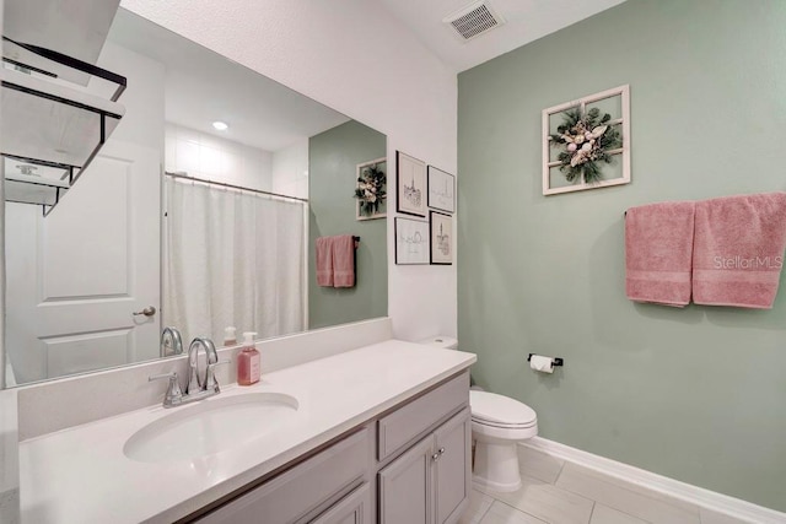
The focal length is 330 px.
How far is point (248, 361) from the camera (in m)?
1.16
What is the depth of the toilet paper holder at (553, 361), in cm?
212.1
